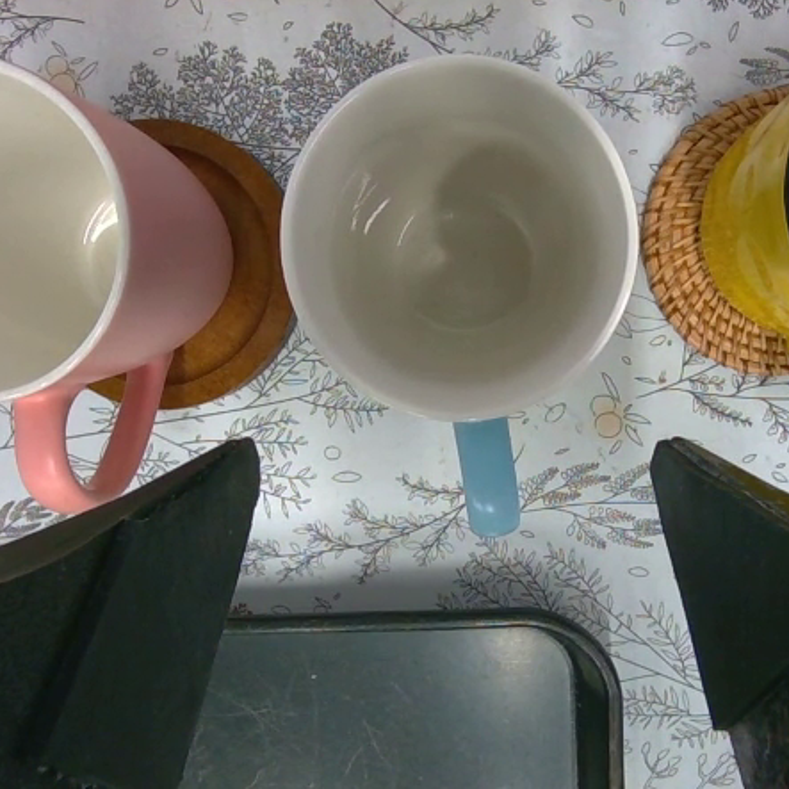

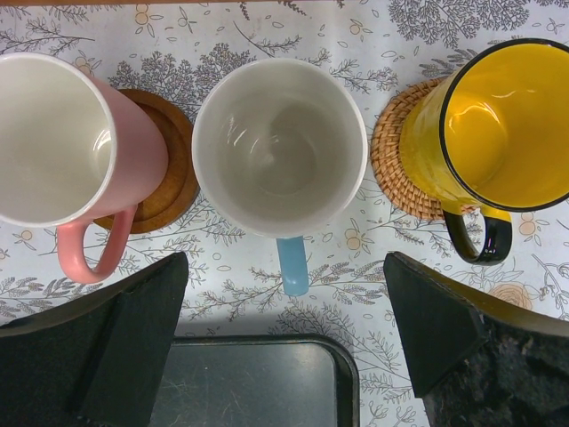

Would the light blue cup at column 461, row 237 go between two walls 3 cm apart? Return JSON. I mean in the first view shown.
{"answer": false}
